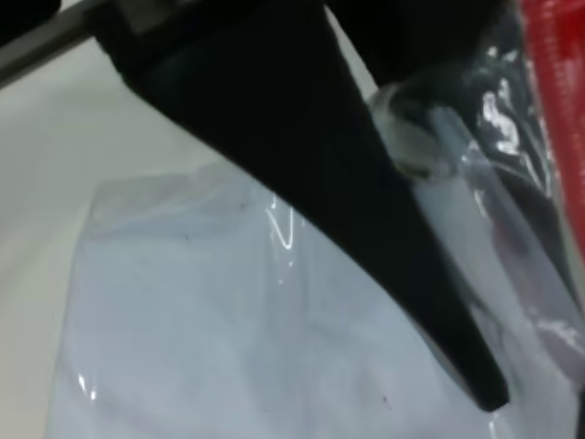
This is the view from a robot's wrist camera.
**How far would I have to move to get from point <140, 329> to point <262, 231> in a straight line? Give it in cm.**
4.6

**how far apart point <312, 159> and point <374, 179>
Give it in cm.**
1.0

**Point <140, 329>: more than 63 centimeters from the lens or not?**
No

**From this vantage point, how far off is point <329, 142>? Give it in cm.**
14.8

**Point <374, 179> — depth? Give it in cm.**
15.2

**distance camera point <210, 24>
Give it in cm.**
13.7

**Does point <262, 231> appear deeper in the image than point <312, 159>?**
Yes

